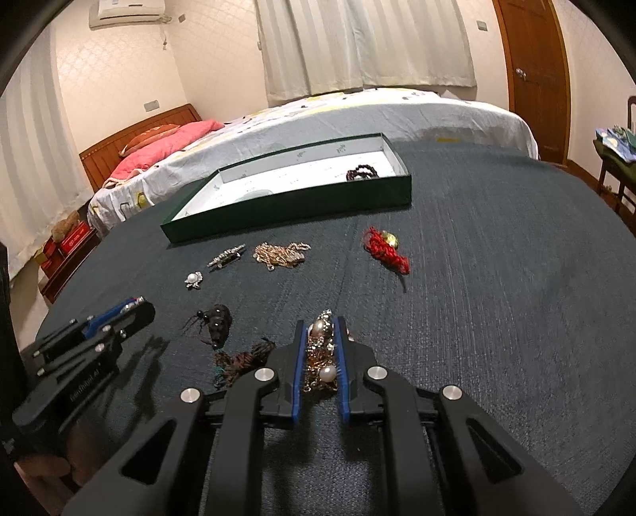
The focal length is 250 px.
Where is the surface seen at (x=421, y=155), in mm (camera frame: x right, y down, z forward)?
(160, -179, 337)

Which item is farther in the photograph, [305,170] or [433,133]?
[433,133]

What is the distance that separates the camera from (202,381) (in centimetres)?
14.0

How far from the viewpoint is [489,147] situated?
1.377 feet

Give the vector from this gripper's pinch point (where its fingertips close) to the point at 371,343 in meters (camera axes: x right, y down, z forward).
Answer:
(0.029, 0.009, 0.010)

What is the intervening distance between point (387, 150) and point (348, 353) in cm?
34.7

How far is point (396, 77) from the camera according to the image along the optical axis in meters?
1.332

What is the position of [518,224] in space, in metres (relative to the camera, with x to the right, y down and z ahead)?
(0.196, -0.043, 0.181)

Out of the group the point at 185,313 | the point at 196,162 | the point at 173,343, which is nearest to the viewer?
the point at 173,343

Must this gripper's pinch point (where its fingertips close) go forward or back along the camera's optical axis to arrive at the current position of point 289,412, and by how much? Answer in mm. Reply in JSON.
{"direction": "back", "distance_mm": 65}

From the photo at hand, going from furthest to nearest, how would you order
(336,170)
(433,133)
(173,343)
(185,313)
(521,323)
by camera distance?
(433,133) > (336,170) > (185,313) > (173,343) > (521,323)

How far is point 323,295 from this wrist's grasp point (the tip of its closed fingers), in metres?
0.050

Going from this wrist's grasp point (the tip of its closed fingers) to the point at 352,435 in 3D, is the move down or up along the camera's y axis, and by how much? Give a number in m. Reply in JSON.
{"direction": "down", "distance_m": 0.048}

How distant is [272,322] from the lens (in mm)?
168

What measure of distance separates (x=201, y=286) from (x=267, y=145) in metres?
0.522

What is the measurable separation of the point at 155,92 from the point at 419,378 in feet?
8.355

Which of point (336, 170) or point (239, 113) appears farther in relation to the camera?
point (239, 113)

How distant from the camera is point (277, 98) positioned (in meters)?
1.636

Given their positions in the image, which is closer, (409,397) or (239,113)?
(409,397)

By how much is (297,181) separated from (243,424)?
0.344 meters

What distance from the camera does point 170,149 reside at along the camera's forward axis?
1118 millimetres

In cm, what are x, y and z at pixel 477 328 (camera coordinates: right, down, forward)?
(9.7, 3.8, 12.5)

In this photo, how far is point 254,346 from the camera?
0.143m

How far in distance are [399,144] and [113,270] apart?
0.644 m

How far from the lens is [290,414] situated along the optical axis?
0.063 m

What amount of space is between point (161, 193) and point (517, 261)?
102.7cm

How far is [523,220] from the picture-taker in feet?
0.601
